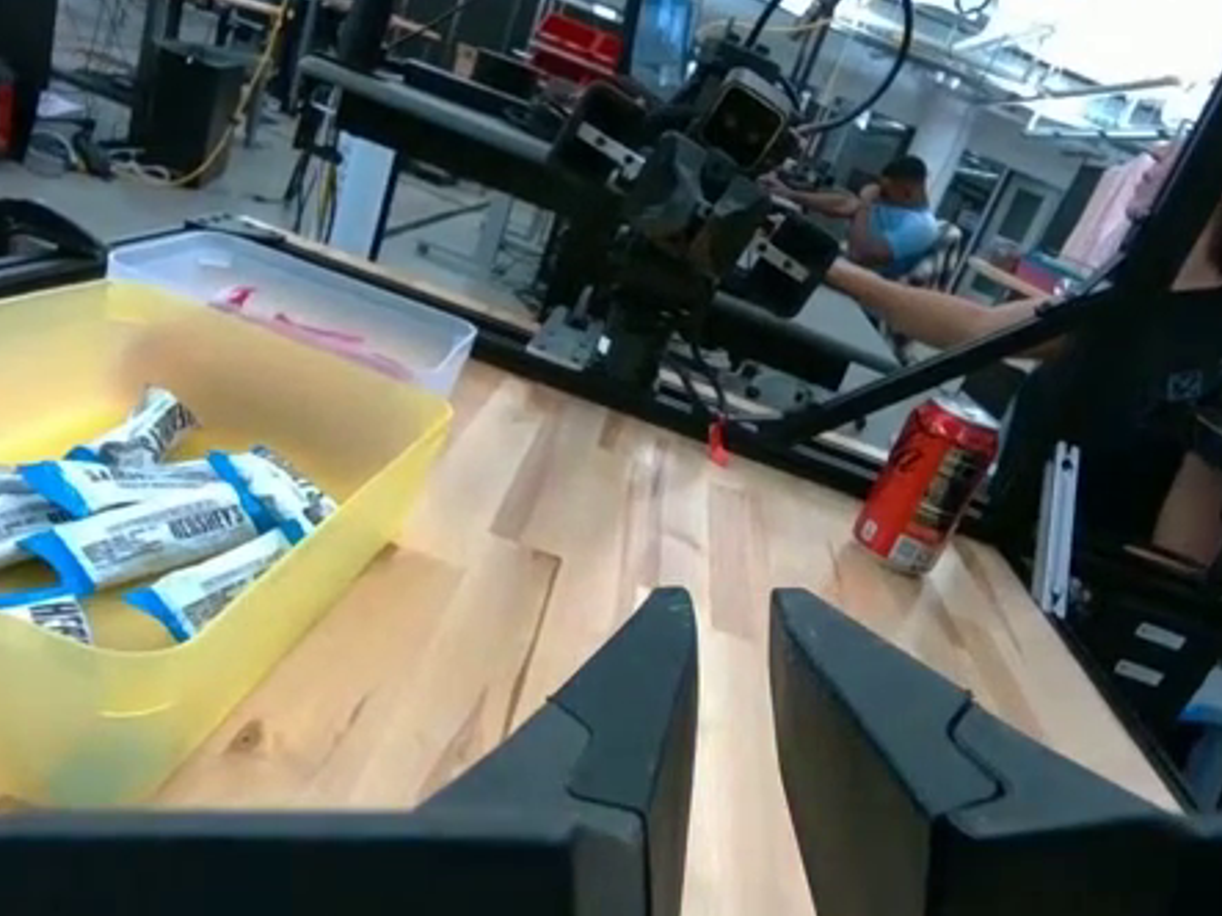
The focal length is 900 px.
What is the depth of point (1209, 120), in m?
0.654
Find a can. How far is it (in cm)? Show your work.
Position in the image: (950, 442)
Edge pixels: (887, 562), (971, 401)
Apparent span = √((971 − 887)² + (562 − 401)²) = 182 px
Physical span ≈ 12.7 cm
Distance = focal length × physical span ÷ apparent span = 900 × 12.7 ÷ 182 = 62.8 cm
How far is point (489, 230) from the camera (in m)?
4.140
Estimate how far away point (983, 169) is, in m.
4.092
